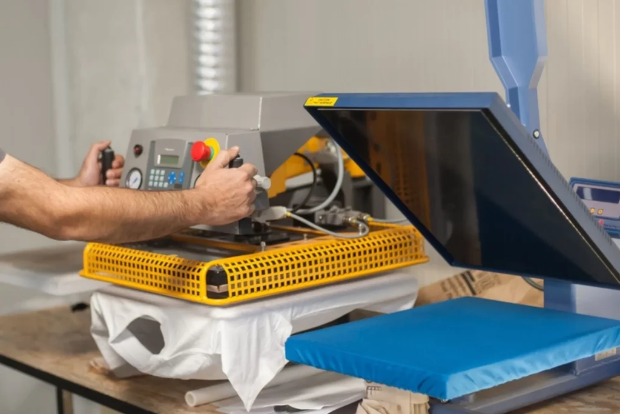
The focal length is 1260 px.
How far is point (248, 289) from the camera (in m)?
2.319
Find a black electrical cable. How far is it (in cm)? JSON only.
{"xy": [313, 182], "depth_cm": 267.8}
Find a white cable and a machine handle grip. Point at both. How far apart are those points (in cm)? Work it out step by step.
White cable: at (332, 233), depth ≈ 251.8 cm
Machine handle grip: at (106, 162), depth ≈ 272.7 cm
Difference in the image plane ≈ 51.0 cm
Depth difference = 272.7 − 251.8 = 20.9 cm
Straight-line distance = √(difference in the image plane² + depth difference²) = √(51.0² + 20.9²) = 55.1 cm
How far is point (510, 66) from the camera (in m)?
2.258
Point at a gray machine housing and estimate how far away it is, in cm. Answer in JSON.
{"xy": [226, 126], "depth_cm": 249.7}
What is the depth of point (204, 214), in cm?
233.4
